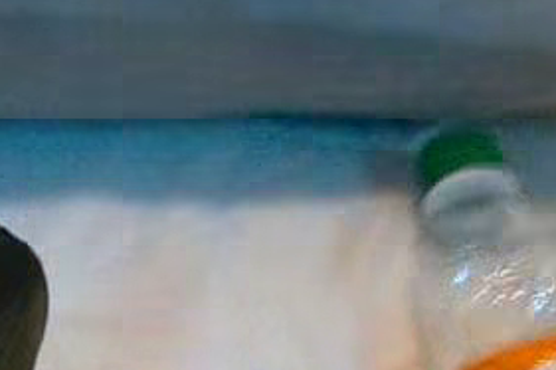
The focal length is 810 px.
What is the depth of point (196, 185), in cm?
29.7
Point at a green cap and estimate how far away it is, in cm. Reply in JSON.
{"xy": [458, 149], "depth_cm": 27.4}
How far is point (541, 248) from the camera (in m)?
0.272
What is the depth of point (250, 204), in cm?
29.4
